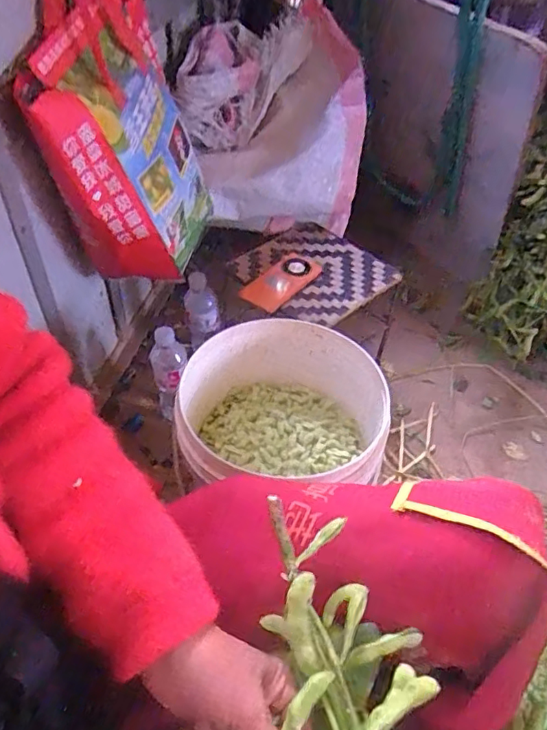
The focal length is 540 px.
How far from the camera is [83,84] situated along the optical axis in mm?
656

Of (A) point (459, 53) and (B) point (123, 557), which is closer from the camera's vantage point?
(B) point (123, 557)

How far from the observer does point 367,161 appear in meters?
1.40

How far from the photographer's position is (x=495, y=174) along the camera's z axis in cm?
119.5

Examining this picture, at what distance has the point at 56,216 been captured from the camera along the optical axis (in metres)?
0.73

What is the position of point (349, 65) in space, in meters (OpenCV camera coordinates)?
(0.136, -0.529, 1.029)

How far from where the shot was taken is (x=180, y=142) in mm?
817

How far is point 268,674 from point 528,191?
1077 millimetres

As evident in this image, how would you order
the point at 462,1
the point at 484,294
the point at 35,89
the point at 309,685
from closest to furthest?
the point at 309,685 < the point at 35,89 < the point at 462,1 < the point at 484,294

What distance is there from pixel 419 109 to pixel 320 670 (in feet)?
3.88

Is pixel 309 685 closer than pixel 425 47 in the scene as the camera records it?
Yes

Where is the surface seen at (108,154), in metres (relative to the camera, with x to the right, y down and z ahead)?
(-0.199, -0.251, 0.685)

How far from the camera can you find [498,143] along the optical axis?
111.9 centimetres

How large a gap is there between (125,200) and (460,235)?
0.97 metres

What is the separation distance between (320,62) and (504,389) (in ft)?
2.33

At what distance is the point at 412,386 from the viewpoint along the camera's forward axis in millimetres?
1089

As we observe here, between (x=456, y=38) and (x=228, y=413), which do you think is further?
(x=456, y=38)

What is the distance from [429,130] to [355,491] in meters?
1.05

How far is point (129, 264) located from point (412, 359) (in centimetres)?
63.9

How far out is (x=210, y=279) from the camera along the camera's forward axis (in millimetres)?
1002

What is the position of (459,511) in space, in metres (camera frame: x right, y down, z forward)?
(0.131, 0.104, 0.371)

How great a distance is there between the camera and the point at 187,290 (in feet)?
3.40

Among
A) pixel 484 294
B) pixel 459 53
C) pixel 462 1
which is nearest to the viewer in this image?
pixel 462 1
